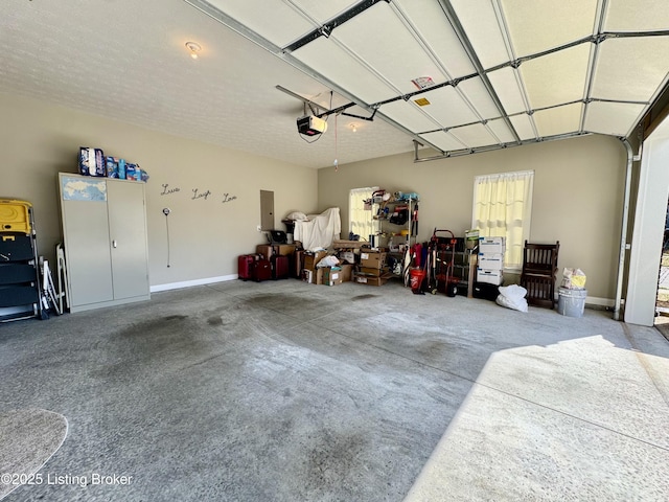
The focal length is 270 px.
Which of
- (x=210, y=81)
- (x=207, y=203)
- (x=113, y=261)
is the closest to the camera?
(x=210, y=81)

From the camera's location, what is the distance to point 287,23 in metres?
2.10

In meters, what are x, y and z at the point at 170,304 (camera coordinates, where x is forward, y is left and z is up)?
(4.58, 2.76, -0.91)

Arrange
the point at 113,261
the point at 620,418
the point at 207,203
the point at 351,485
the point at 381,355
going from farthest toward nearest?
the point at 207,203, the point at 113,261, the point at 381,355, the point at 620,418, the point at 351,485

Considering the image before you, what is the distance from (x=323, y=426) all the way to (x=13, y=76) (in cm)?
546

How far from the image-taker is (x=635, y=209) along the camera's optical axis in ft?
12.6

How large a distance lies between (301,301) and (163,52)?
380 centimetres

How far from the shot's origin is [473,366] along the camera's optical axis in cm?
260

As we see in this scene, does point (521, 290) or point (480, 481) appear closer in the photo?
point (480, 481)

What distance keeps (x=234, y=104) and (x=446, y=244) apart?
14.9 feet

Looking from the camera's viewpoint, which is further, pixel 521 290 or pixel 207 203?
pixel 207 203

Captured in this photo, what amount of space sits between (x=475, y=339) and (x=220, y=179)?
594cm

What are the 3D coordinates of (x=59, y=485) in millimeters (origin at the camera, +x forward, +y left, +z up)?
(1385, 1405, -1197)

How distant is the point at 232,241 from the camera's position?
21.9 ft

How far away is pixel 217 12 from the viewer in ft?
6.52

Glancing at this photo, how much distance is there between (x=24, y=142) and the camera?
13.3ft

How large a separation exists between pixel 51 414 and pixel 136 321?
2018mm

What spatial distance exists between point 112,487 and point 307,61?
10.9 feet

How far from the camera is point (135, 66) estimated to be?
3141 millimetres

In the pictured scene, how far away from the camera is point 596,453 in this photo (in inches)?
63.5

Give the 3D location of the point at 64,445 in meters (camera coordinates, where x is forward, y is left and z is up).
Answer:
(1.64, 1.63, -1.17)

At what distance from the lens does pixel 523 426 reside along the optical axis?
1828 millimetres
